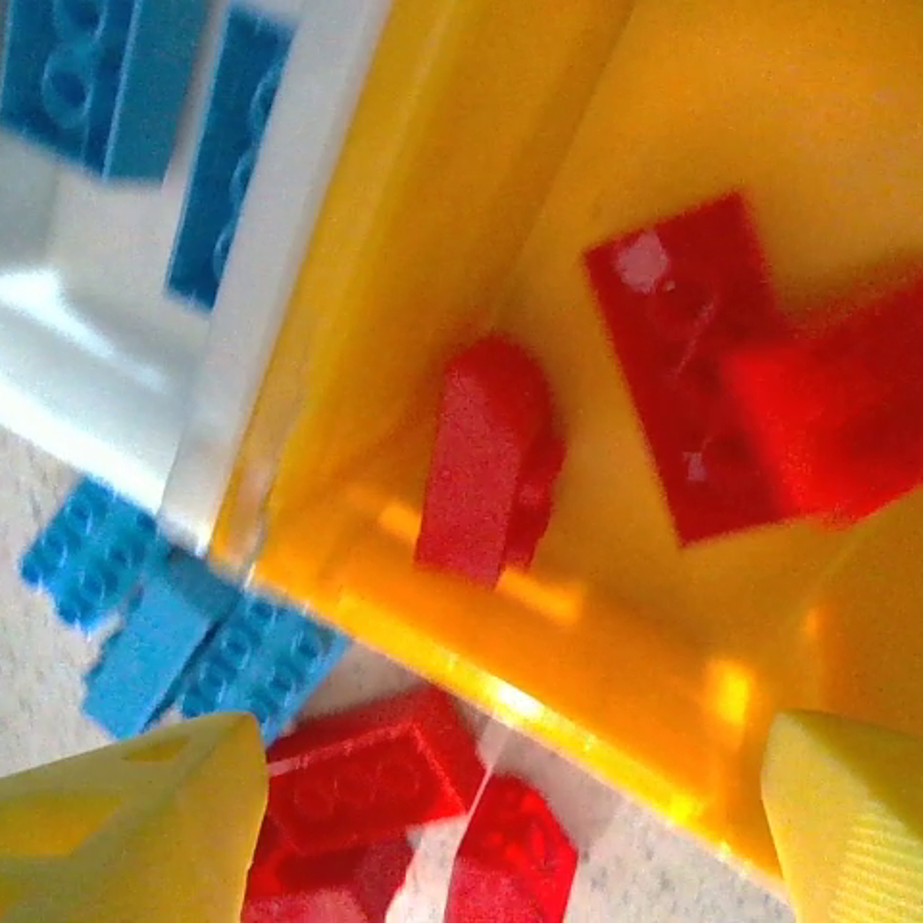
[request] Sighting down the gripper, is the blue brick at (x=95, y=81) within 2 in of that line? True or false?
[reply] False.
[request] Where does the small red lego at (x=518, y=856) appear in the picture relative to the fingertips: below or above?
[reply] Below.
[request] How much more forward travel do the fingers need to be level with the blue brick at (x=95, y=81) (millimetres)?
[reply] 114 mm.
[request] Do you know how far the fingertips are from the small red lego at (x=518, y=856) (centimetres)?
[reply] 13.0 cm.
